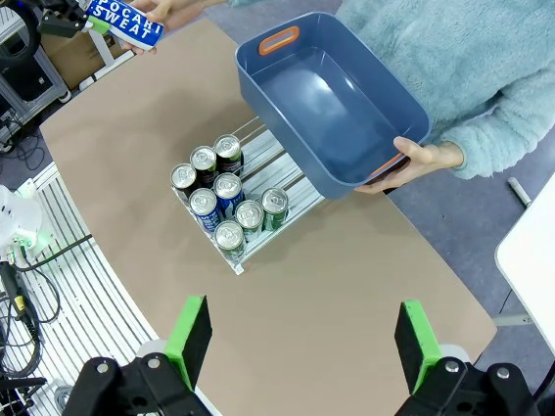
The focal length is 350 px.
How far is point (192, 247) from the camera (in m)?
0.735
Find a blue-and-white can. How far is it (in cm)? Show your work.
Position in the image: (204, 204)
Endpoints: (195, 216), (216, 203)
Size in the image = sqrt((216 - 195)^2 + (216 - 203)^2) = 25 px
True size ≈ 4.5 cm
Depth = focal length * true size / size in the image = 350 * 4.5 / 25 = 63.0 cm
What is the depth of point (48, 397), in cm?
69.1
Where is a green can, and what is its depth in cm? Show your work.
Position in the image: (227, 234)
Endpoints: (217, 246), (243, 236)
Size in the image = sqrt((243 - 217)^2 + (246 - 236)^2) = 28 px
True size ≈ 4.8 cm
Depth = focal length * true size / size in the image = 350 * 4.8 / 28 = 60.0 cm
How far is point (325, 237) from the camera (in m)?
0.764
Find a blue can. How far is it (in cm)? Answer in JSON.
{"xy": [129, 23], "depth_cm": 42.3}
